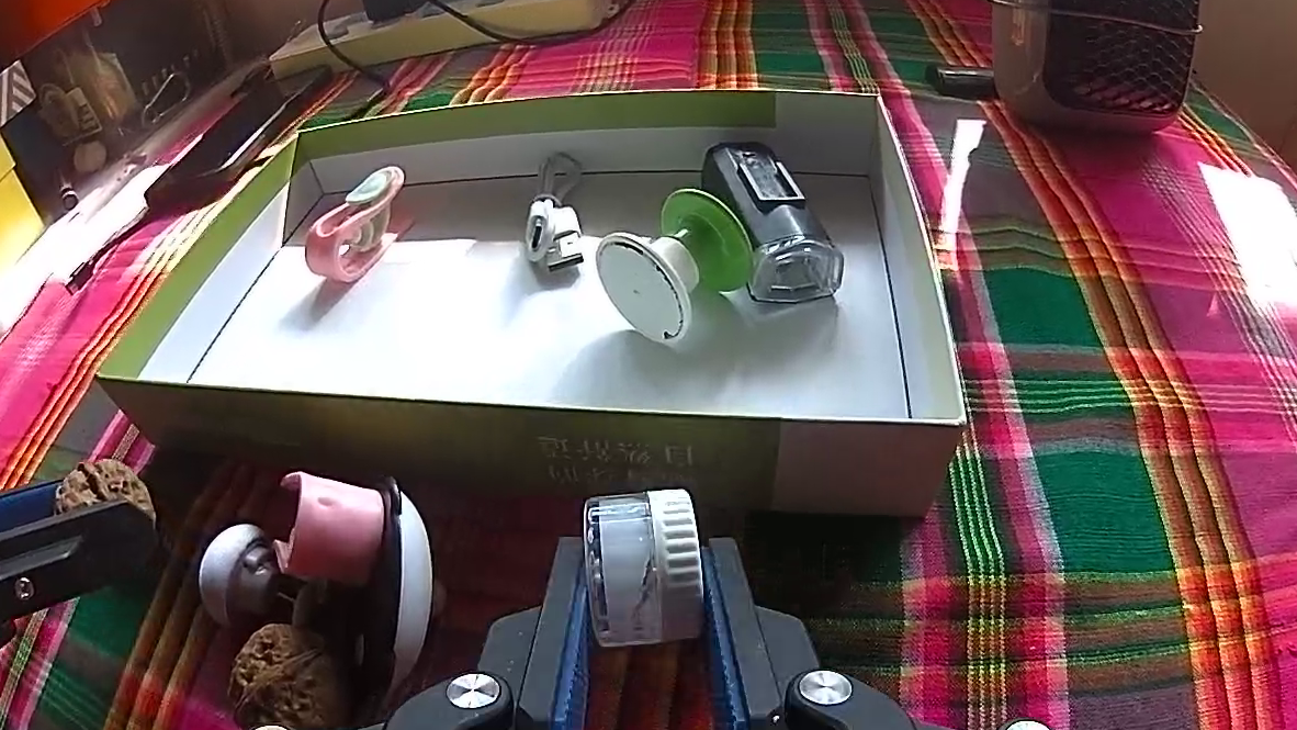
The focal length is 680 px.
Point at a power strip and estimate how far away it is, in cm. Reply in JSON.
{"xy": [440, 25], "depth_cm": 39.5}
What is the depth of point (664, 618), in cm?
11.0
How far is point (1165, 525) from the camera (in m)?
0.133
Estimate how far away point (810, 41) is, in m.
0.348
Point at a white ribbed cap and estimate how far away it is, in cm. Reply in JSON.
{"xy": [644, 572], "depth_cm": 10.9}
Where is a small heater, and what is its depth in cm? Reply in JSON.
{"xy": [1100, 1], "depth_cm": 20.5}
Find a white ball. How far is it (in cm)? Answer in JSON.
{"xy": [238, 572], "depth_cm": 13.4}
